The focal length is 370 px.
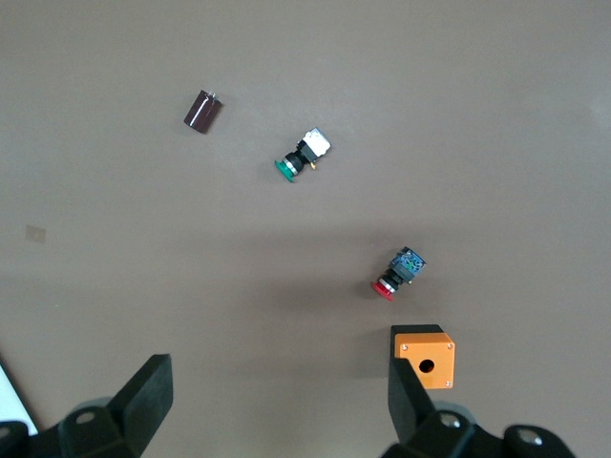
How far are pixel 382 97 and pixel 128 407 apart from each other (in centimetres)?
49.8

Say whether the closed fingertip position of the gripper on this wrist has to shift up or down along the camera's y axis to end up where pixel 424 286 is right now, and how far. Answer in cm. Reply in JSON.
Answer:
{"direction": "down", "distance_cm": 2.6}

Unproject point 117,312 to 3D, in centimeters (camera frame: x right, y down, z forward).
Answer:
(-29.8, 12.9, 57.6)

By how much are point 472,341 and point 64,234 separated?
2.133 feet

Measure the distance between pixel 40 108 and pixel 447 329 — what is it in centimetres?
68.9

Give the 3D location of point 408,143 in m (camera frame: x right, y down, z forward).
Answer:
(0.144, -0.125, 0.528)

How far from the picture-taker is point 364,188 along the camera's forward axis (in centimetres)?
54.0

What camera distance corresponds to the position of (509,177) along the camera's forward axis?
0.535 metres

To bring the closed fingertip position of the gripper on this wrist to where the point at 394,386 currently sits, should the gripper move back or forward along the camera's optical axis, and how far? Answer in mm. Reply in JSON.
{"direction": "back", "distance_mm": 22}

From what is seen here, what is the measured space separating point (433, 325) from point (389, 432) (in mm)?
198

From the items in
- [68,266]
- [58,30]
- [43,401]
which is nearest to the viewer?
[58,30]

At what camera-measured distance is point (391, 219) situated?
1.796 feet

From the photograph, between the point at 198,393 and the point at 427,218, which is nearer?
the point at 427,218

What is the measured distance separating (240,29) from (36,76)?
29.7cm

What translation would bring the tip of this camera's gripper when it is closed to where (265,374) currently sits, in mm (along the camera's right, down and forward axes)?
(-57, 171, 427)

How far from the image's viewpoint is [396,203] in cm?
54.3

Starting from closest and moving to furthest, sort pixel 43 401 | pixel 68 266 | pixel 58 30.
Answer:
1. pixel 58 30
2. pixel 68 266
3. pixel 43 401

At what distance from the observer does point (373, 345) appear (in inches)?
22.88

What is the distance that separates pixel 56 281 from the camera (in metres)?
0.568

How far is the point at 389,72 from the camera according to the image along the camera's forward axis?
512 mm

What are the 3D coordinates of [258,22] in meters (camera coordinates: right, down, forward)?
(-0.068, -0.285, 0.503)

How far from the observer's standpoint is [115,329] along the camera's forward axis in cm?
58.1

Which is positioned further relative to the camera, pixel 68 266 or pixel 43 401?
pixel 43 401

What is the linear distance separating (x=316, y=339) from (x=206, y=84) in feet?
1.353

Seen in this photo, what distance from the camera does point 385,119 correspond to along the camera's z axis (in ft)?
1.716

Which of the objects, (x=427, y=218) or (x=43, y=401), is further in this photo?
(x=43, y=401)

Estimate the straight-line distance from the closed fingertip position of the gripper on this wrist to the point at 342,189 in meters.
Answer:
0.400
